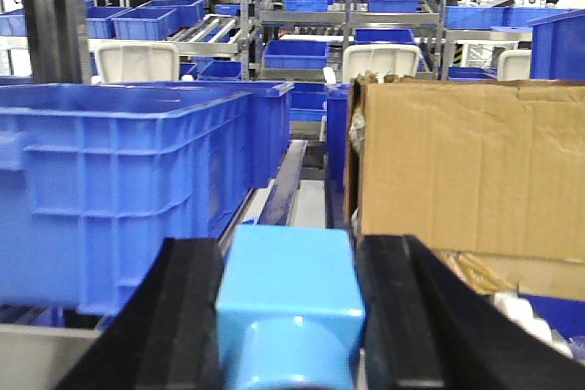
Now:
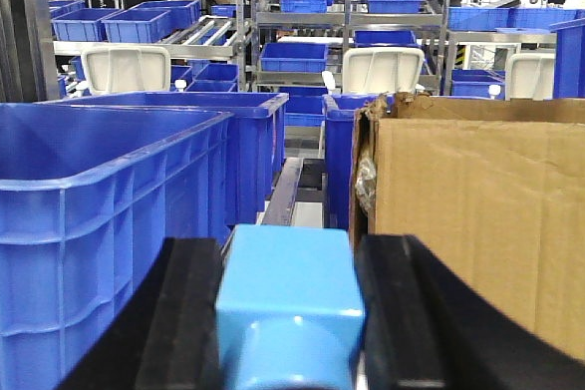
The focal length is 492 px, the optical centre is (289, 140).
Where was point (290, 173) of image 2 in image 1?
[295, 152]
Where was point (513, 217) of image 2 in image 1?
[464, 155]
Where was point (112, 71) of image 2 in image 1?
[123, 66]
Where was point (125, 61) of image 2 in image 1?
[136, 56]
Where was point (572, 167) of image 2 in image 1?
[506, 117]
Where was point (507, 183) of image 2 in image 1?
[460, 129]
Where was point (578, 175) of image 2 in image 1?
[510, 123]
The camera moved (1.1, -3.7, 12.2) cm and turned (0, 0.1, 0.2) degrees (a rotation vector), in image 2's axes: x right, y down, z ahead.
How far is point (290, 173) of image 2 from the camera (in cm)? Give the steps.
Match in image 1: (295, 152)
Lens distortion: small
With the camera's turn undone = (295, 152) rotated by (0, -0.1, -0.2) degrees = (294, 152)
Shift in y = 152 - 173 = -21 px
Pixels from centre = 152 - 140 = 12 px
Depth = (focal length * move down - pixels from centre * move ahead) / shift = (492 * (-3.7) - 12 * 12.2) / (-21) = (-1820.4 - 146.4) / (-21) = -1966.8 / (-21) = 93.7 cm
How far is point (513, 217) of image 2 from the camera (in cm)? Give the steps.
Match in image 1: (464, 155)
Lens distortion: small
With the camera's turn undone = (464, 155) rotated by (0, -0.1, -0.2) degrees = (463, 154)
Shift in y = 154 - 217 = -63 px
Pixels from centre = 154 - 140 = 14 px
Depth = (focal length * move down - pixels from centre * move ahead) / shift = (492 * (-3.7) - 14 * 12.2) / (-63) = (-1820.4 - 170.8) / (-63) = -1991.2 / (-63) = 31.6 cm
